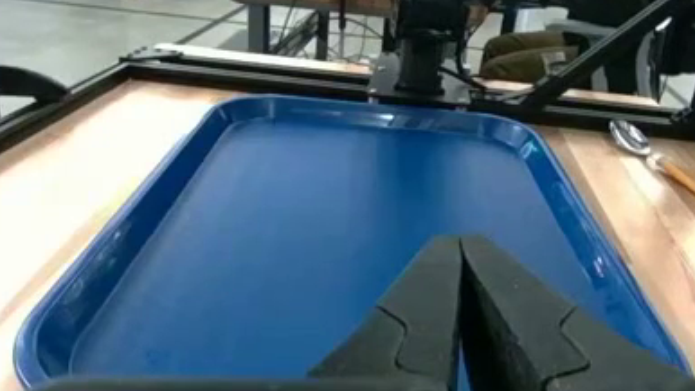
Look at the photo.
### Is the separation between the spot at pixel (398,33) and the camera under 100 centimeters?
Yes

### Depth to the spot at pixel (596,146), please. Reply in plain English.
Looking through the camera, the spot at pixel (596,146) is about 64.4 centimeters away.

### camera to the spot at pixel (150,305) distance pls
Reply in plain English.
Looking through the camera, the spot at pixel (150,305) is about 36.3 centimeters away.

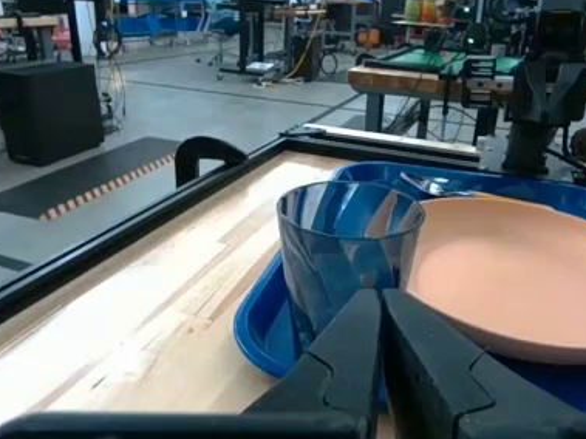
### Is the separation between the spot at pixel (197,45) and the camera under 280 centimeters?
No

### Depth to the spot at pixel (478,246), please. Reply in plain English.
Looking through the camera, the spot at pixel (478,246) is about 48.3 centimeters away.

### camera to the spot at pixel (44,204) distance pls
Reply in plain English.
Looking through the camera, the spot at pixel (44,204) is about 254.6 centimeters away.

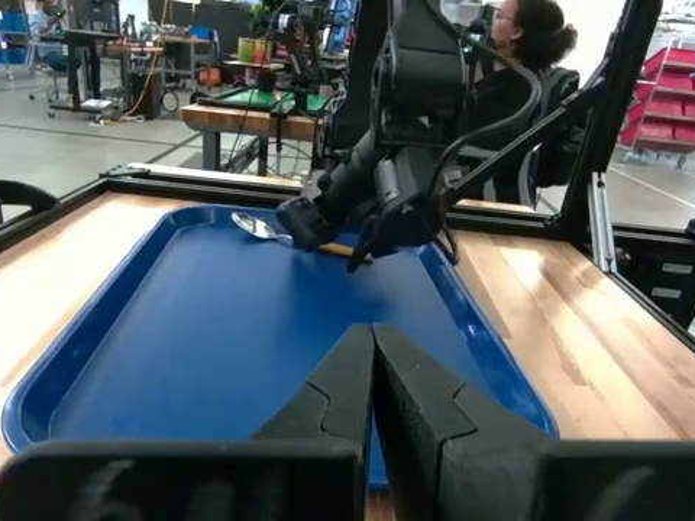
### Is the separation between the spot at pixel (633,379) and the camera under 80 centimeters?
Yes

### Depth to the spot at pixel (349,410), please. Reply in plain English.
Looking through the camera, the spot at pixel (349,410) is about 6.5 centimeters away.

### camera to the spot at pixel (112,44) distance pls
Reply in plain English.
Looking through the camera, the spot at pixel (112,44) is about 465.3 centimeters away.

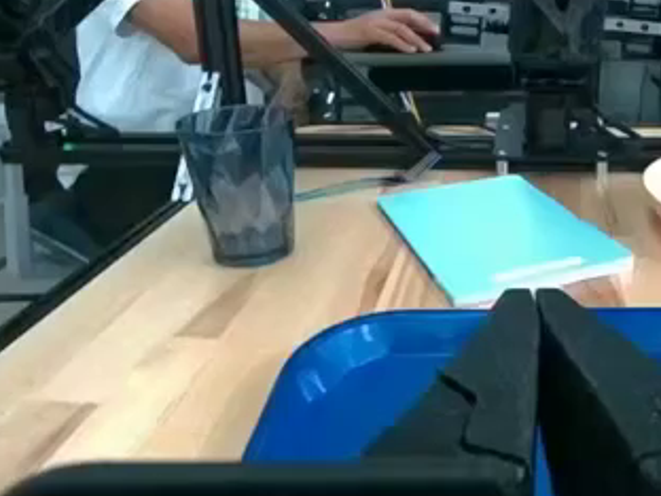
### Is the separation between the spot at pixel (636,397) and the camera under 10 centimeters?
Yes

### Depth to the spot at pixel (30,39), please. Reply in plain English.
Looking through the camera, the spot at pixel (30,39) is about 75.2 centimeters away.

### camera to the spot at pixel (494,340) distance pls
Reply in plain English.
Looking through the camera, the spot at pixel (494,340) is about 8.3 centimeters away.

